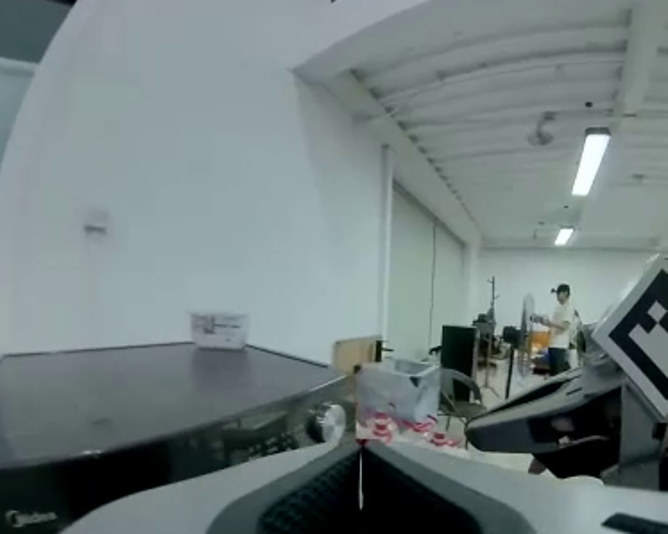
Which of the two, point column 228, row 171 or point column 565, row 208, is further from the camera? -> Between point column 228, row 171 and point column 565, row 208, the one lying at greater depth is point column 565, row 208.
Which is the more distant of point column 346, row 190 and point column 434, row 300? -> Of point column 346, row 190 and point column 434, row 300, the camera is farther from point column 434, row 300.
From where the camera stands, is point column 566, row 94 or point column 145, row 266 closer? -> Of point column 145, row 266 and point column 566, row 94, the one nearer the lens is point column 145, row 266.
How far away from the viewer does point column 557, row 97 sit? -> From the lens, point column 557, row 97 is about 1.5 m away.
